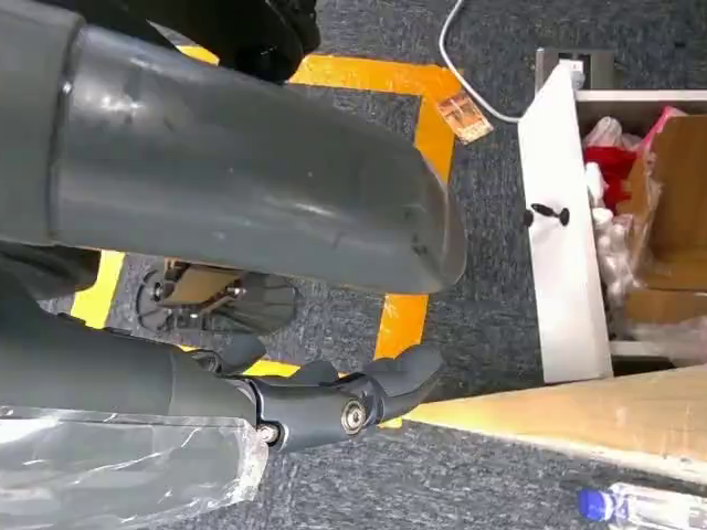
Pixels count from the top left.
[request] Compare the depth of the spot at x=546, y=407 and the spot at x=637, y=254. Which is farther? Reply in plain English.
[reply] Of the spot at x=546, y=407 and the spot at x=637, y=254, the more distant from the viewpoint is the spot at x=637, y=254.
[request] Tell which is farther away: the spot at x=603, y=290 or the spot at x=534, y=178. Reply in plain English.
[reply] Of the two, the spot at x=603, y=290 and the spot at x=534, y=178, the farther is the spot at x=534, y=178.
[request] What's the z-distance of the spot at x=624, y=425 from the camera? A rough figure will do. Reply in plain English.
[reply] The spot at x=624, y=425 lies at roughly 10 centimeters from the camera.
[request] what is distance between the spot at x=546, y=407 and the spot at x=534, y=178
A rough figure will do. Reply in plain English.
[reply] The spot at x=546, y=407 and the spot at x=534, y=178 sit about 65 centimeters from each other.
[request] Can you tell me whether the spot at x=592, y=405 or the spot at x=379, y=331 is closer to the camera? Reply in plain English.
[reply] In the depth comparison of the spot at x=592, y=405 and the spot at x=379, y=331, the closer one is the spot at x=592, y=405.
